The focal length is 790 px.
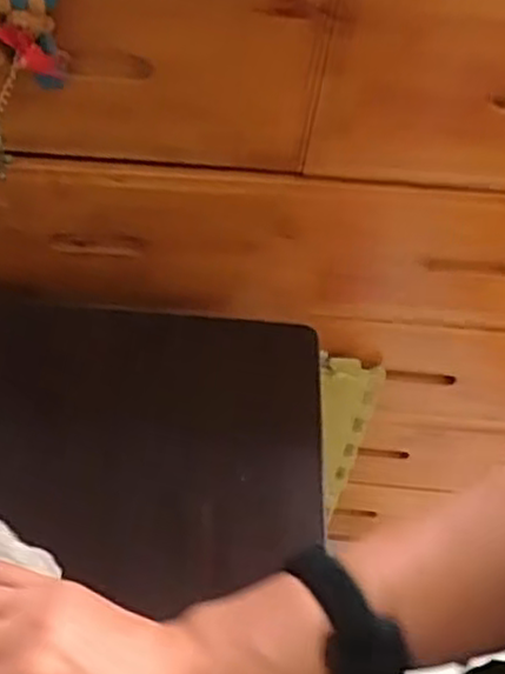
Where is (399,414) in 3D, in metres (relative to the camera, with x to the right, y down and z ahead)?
(0.195, 0.104, 1.080)

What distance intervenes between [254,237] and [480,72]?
257 millimetres

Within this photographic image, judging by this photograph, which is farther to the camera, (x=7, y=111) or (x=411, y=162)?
(x=411, y=162)

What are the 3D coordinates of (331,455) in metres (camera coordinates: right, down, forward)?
(0.106, 0.163, 1.098)

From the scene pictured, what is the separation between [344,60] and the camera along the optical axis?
64.7 cm

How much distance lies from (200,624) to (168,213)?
0.484 metres

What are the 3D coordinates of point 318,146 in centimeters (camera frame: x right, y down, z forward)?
(5.8, -17.1, 71.1)

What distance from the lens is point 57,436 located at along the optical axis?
2.202 ft

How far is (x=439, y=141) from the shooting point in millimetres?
709

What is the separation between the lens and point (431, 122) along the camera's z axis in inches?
27.35

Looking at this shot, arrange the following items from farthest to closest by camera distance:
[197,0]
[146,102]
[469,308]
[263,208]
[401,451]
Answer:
[401,451] > [469,308] > [263,208] > [146,102] > [197,0]

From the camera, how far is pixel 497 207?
0.764 m

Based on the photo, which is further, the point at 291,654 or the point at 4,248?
the point at 4,248

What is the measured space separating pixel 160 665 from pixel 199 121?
484 mm

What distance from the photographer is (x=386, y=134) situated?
70.4 cm

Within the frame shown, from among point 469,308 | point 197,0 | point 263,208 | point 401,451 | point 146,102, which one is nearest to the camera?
point 197,0

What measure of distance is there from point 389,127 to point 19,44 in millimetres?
319

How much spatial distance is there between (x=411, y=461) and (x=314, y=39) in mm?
732

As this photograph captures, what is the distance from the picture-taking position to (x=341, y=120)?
0.693 metres

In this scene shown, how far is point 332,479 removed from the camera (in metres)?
1.152

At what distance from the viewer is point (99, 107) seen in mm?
669

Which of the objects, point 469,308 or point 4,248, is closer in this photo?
point 4,248

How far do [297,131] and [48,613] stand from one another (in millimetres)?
493
